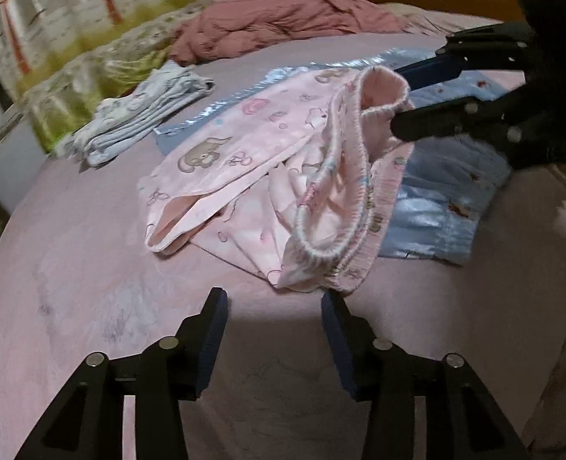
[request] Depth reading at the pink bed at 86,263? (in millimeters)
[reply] 199mm
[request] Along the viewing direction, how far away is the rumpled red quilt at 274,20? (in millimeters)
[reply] 798mm
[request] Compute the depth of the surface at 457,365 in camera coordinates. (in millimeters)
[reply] 59mm
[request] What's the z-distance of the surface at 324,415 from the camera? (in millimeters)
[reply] 90mm
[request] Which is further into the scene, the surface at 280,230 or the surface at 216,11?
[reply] The surface at 216,11
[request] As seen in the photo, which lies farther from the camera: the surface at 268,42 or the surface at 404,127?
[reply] The surface at 268,42
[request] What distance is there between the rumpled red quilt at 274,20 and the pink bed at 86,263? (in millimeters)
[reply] 1092mm
